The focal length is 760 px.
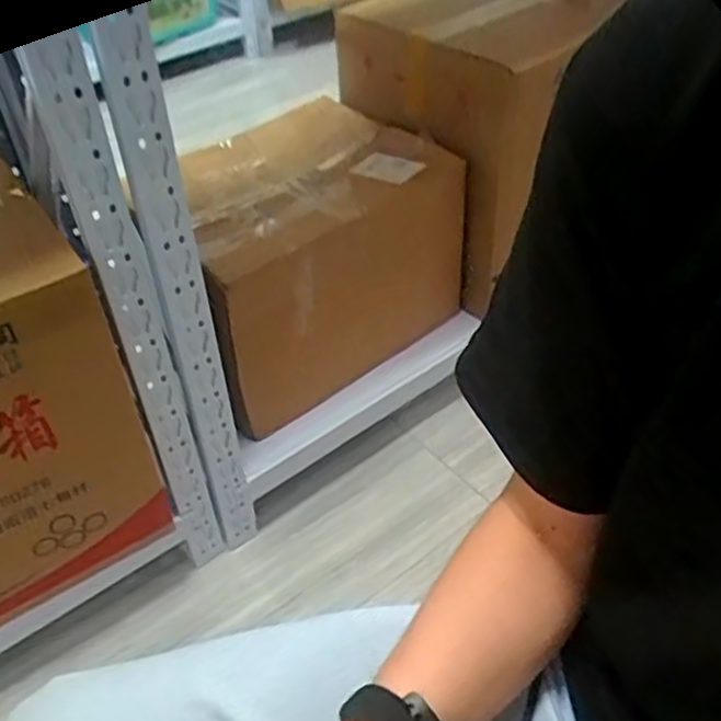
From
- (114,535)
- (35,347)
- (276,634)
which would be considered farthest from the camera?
(114,535)

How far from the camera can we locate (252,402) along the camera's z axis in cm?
107.6

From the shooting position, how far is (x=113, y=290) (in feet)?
2.677

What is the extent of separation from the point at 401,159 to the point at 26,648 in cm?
89.9

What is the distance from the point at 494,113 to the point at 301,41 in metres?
1.550

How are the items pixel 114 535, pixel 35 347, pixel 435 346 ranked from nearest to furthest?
pixel 35 347 → pixel 114 535 → pixel 435 346

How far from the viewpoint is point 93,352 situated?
0.850 meters

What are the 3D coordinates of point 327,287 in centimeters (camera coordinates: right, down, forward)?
(-4.8, -10.6, 109.5)

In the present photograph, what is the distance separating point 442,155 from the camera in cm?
119.6

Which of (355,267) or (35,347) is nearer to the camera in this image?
(35,347)

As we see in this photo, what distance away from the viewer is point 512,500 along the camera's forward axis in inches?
17.69

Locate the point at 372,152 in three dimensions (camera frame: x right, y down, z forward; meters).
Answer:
(0.018, -0.321, 1.166)

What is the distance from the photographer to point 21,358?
77.9 cm

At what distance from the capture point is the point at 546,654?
0.427 m

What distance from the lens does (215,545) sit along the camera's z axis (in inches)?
47.43

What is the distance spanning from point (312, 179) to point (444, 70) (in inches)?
10.97

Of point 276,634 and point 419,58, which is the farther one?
point 419,58

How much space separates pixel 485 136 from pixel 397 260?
23.1 cm

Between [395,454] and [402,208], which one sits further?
[395,454]

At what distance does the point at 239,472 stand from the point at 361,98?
1.949ft

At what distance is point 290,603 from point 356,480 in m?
0.255

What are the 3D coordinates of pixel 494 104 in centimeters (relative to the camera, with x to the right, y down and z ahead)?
(19.1, -36.5, 107.7)

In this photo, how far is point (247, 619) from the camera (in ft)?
3.726
